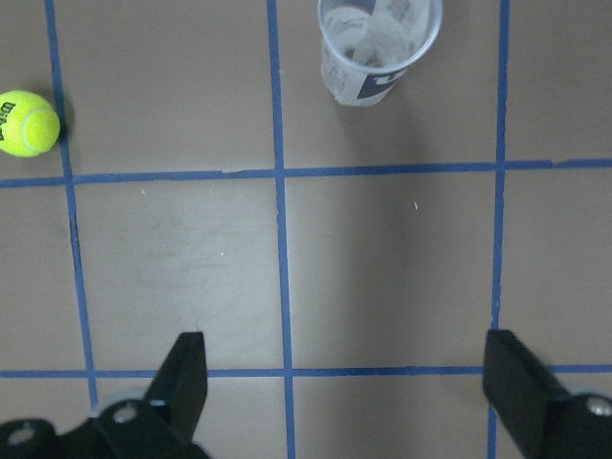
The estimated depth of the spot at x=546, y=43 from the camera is 47.7 cm.
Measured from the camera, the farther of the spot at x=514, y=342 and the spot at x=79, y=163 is the spot at x=79, y=163.
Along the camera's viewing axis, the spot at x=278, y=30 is 48.7 cm out.
